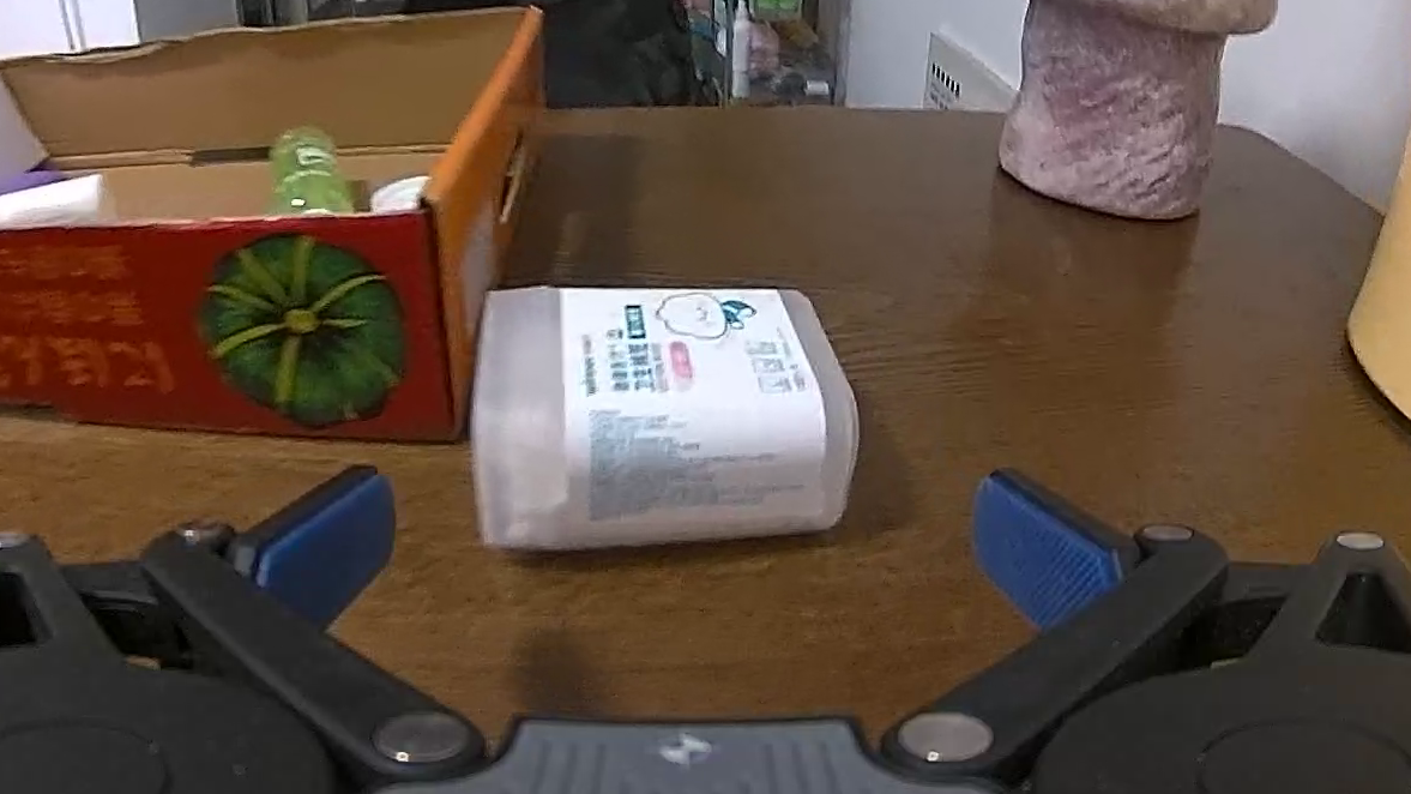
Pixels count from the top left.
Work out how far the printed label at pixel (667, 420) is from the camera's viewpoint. 7.2 in
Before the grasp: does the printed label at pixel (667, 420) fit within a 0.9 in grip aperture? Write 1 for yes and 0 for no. 0
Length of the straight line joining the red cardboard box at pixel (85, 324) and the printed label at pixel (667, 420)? 6.6 in
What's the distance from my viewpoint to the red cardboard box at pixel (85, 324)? 8.2 in
